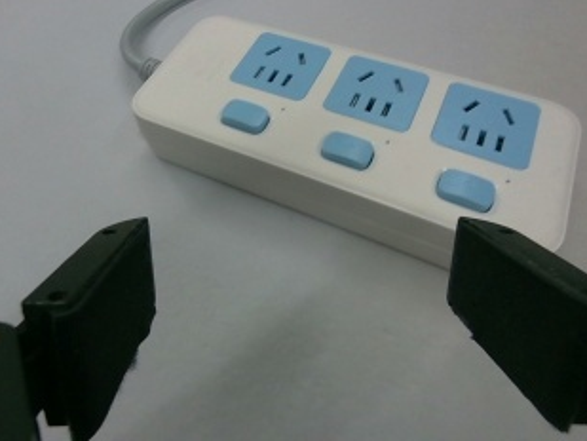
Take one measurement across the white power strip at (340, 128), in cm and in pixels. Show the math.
Physical size ~ 20.1 cm
Endpoints: (122, 52), (568, 209)
Size in the image = sqrt((568 - 122)**2 + (209 - 52)**2) = 473 px
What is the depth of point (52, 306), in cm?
6.3
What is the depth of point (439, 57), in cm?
21.2
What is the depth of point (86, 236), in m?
0.171
